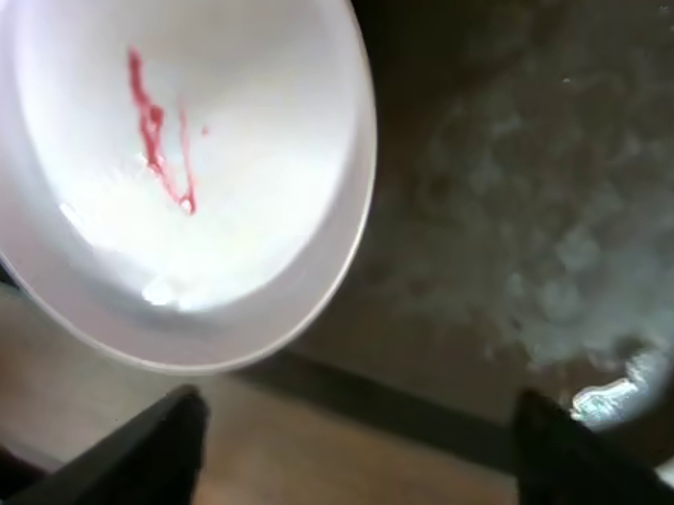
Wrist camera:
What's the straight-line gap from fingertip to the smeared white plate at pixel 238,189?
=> 0.119 m.
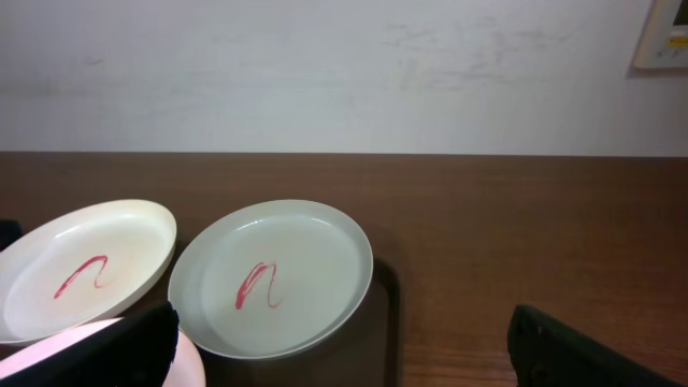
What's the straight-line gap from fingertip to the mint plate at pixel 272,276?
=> 0.278 m.
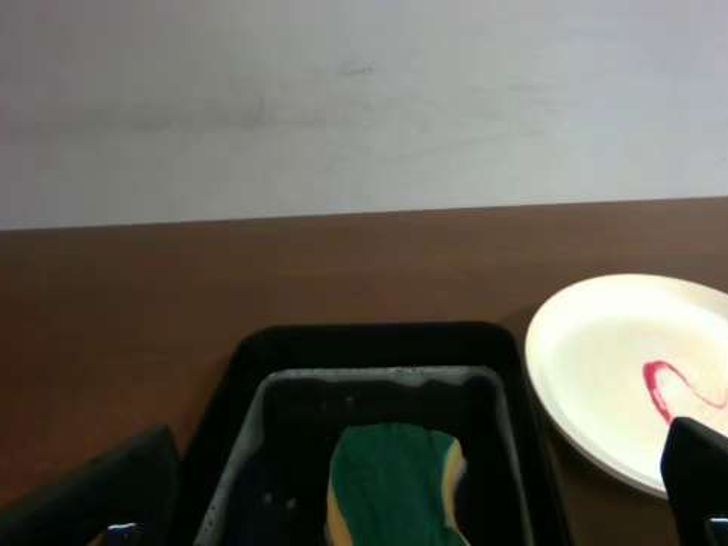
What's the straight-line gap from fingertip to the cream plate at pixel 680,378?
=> 0.307 m.
